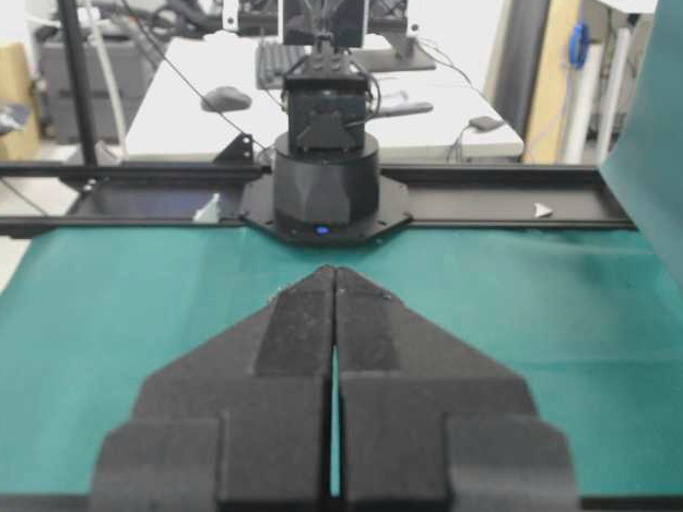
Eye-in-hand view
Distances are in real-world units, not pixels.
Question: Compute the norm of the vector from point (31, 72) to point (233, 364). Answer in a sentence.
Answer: A straight line from point (31, 72) to point (233, 364) would be 382.6 cm long.

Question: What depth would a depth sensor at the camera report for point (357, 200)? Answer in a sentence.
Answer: Point (357, 200) lies at roughly 79.9 cm from the camera.

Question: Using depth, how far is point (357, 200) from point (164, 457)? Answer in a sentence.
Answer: The straight-line distance between point (357, 200) and point (164, 457) is 72.6 cm.

